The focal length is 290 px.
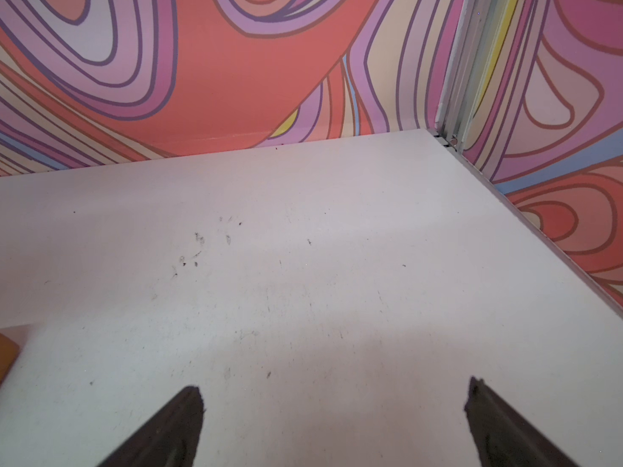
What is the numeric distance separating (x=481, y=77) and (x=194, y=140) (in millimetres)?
408

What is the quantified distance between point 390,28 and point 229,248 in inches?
12.99

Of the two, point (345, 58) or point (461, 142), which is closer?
point (345, 58)

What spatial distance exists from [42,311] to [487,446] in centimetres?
29.4

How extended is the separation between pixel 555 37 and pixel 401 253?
267 mm

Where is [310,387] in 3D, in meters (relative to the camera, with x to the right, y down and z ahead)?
(0.000, 0.089, 0.176)

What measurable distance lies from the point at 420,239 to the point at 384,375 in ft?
0.421

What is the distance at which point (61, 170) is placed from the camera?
373 millimetres

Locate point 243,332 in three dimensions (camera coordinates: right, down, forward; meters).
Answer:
(-0.048, 0.066, 0.206)

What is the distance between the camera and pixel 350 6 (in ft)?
1.138

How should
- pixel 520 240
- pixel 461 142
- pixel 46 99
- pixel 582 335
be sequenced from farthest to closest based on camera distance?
pixel 461 142 > pixel 46 99 > pixel 520 240 > pixel 582 335

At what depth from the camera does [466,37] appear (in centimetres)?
37.1

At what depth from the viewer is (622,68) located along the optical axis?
222 mm

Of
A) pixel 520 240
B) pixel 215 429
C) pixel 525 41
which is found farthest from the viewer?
pixel 525 41

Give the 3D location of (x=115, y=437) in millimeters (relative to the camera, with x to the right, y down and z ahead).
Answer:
(-108, 106, 165)

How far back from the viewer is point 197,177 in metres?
0.349

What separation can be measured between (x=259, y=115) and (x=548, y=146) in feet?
1.179

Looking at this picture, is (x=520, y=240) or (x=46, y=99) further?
(x=46, y=99)

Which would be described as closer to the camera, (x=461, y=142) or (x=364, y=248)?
(x=364, y=248)

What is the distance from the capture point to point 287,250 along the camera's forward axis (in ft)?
0.852

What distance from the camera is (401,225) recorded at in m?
0.276

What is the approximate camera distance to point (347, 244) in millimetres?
261

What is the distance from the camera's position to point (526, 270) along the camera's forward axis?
0.746ft
